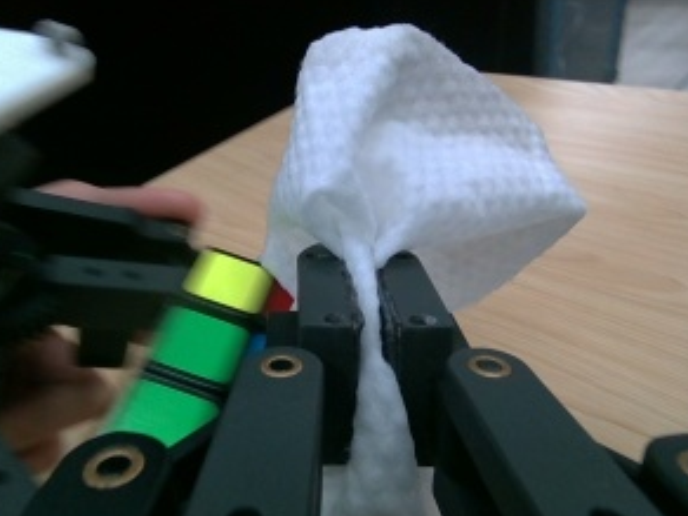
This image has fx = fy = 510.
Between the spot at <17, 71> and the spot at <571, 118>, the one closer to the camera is the spot at <17, 71>.
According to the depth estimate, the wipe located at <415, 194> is 10 cm from the camera.
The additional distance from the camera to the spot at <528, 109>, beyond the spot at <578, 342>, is 22 cm.
